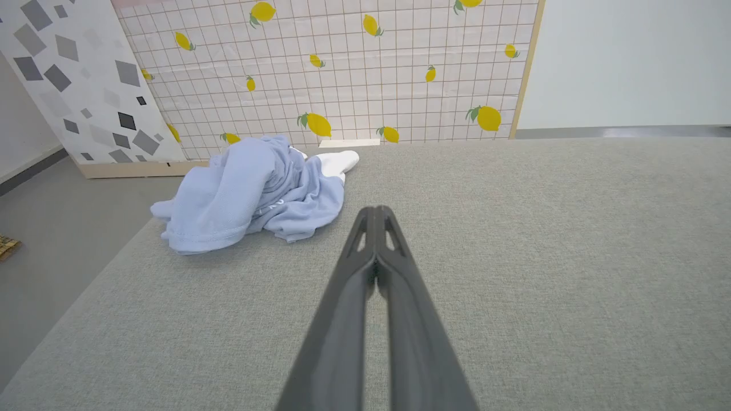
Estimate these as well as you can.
the garment at column 250, row 194 depth estimate (cm)	26.8
the spot at pixel column 363, row 137 camera range (cm)	100.8
point-to-point distance the spot at pixel column 471, row 125–the garment at column 250, row 194 (cm)	87.1
more distant: the spot at pixel column 622, row 307 or the spot at pixel column 350, row 23	spot at pixel column 350, row 23
